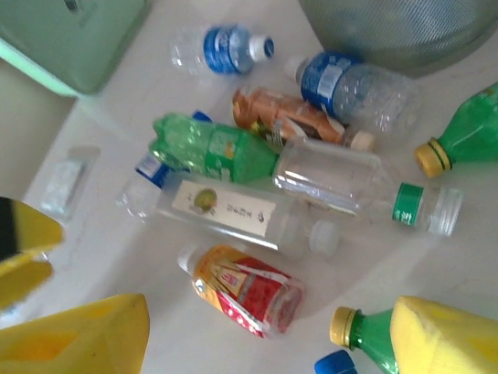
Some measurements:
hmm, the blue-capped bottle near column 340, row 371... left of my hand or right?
right
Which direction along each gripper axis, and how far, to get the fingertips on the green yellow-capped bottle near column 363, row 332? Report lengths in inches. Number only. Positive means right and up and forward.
(2.9, -5.9, 4.9)
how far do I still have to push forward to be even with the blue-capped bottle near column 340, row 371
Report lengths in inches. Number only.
4.3
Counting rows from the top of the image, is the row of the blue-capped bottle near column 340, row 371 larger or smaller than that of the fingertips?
Larger
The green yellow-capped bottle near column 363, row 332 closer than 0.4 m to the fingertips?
Yes
